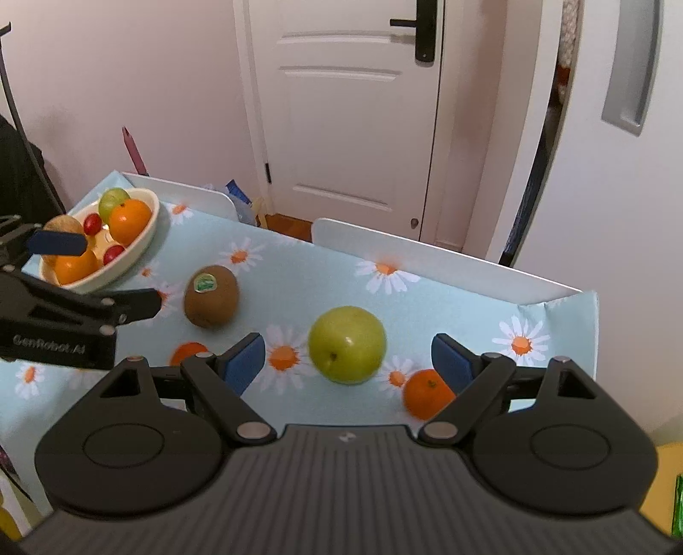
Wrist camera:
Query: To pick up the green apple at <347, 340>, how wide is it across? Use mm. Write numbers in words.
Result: Fifty-three millimetres
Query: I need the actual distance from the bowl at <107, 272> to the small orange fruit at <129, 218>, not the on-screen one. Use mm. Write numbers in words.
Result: Seventy-five millimetres
